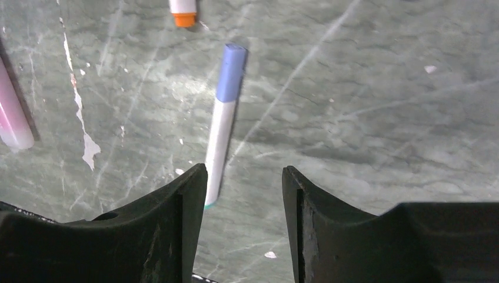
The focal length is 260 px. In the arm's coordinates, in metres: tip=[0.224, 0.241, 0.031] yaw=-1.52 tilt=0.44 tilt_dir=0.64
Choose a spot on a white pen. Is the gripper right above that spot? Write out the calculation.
White pen: at (220, 132)
Spot straight below the gripper: (255, 150)
Offset right in the picture ≈ -0.022 m
Offset up in the picture ≈ 0.012 m
Picture right, in the arm's axes = (cos(yaw), sin(yaw)) = (cos(-1.52), sin(-1.52)) = (0.051, -0.999)
Picture up, in the arm's axes = (-sin(yaw), cos(yaw)) = (0.999, 0.051)
Move = offset right · picture right + offset up · picture up = -0.022 · (0.051, -0.999) + 0.012 · (0.999, 0.051) = (0.011, 0.023) m
New position = tip + move = (0.224, 0.241) + (0.011, 0.023) = (0.235, 0.264) m
Distance to move = √(0.011² + 0.023²) = 0.025 m
Lined up (within 0.02 m)? 0.025 ≥ 0.02, so no
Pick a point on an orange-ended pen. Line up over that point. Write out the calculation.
Orange-ended pen: at (183, 14)
Spot straight below the gripper: (255, 150)
Offset right in the picture ≈ -0.035 m
Offset up in the picture ≈ 0.082 m
Picture right, in the arm's axes = (cos(yaw), sin(yaw)) = (cos(-1.52), sin(-1.52)) = (0.051, -0.999)
Picture up, in the arm's axes = (-sin(yaw), cos(yaw)) = (0.999, 0.051)
Move = offset right · picture right + offset up · picture up = -0.035 · (0.051, -0.999) + 0.082 · (0.999, 0.051) = (0.080, 0.039) m
New position = tip + move = (0.224, 0.241) + (0.080, 0.039) = (0.304, 0.280) m
Distance to move = √(0.080² + 0.039²) = 0.089 m
Lined up to begin with (within 0.02 m)? 0.089 ≥ 0.02, so no
